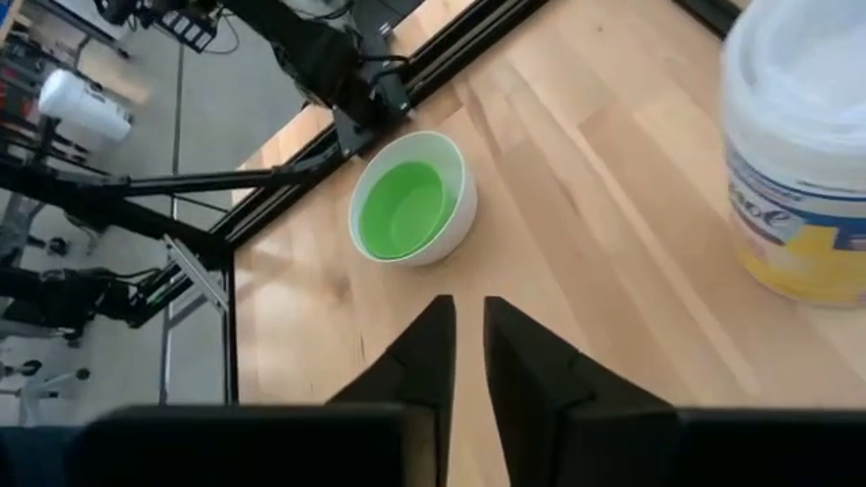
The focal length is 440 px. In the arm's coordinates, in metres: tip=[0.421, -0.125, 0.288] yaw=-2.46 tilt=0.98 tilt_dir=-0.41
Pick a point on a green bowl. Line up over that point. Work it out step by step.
Green bowl: at (407, 209)
Spot straight below the gripper: (667, 414)
Offset right in the picture: about -0.238 m
Offset up in the picture: about 0.250 m
Picture right, in the arm's axes = (cos(yaw), sin(yaw)) = (cos(-2.46), sin(-2.46)) = (-0.777, -0.630)
Picture up, in the arm's axes = (-sin(yaw), cos(yaw)) = (0.630, -0.777)
Move = offset right * picture right + offset up * picture up = -0.238 * (-0.777, -0.630) + 0.250 * (0.630, -0.777) = (0.342, -0.044) m
Target = tip + move = (0.421, -0.125) + (0.342, -0.044) = (0.763, -0.169) m
Distance to move = sqrt(0.342^2 + (-0.044)^2) = 0.345 m
Already lined up (within 0.02 m)? 0.345 >= 0.02, so no
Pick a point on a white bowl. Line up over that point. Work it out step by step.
White bowl: at (428, 148)
Spot straight below the gripper: (667, 414)
Offset right in the picture: about -0.185 m
Offset up in the picture: about 0.298 m
Picture right, in the arm's axes = (cos(yaw), sin(yaw)) = (cos(-2.46), sin(-2.46)) = (-0.777, -0.630)
Picture up, in the arm's axes = (-sin(yaw), cos(yaw)) = (0.630, -0.777)
Move = offset right * picture right + offset up * picture up = -0.185 * (-0.777, -0.630) + 0.298 * (0.630, -0.777) = (0.331, -0.115) m
Target = tip + move = (0.421, -0.125) + (0.331, -0.115) = (0.752, -0.240) m
Distance to move = sqrt(0.331^2 + (-0.115)^2) = 0.350 m
Already lined up (within 0.02 m)? 0.350 >= 0.02, so no
